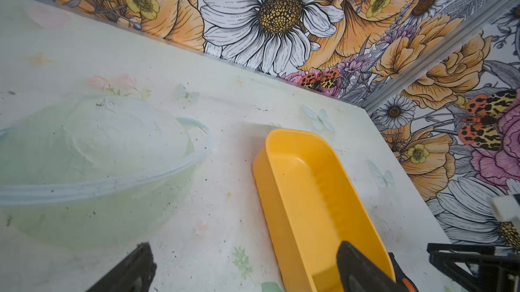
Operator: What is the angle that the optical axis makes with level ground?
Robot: 43°.
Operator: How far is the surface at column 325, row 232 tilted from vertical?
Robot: 89°.
